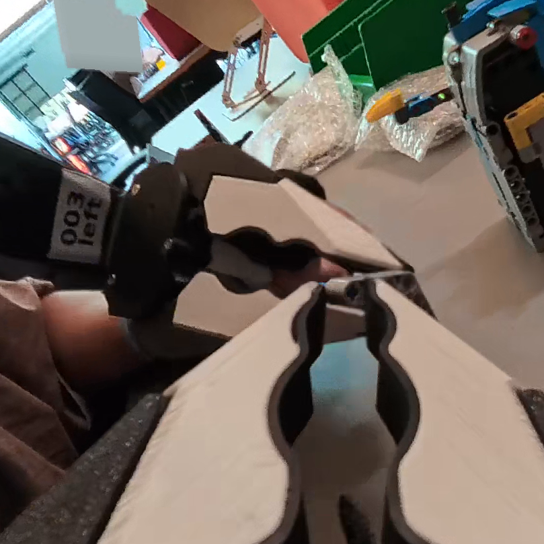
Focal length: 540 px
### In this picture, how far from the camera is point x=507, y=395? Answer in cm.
about 8.7 cm

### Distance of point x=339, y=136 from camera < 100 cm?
yes

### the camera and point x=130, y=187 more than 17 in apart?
no

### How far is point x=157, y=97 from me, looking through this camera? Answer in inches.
about 128.1 in

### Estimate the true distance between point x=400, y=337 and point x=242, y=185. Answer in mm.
about 132 mm

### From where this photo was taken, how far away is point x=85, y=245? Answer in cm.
about 26.6 cm

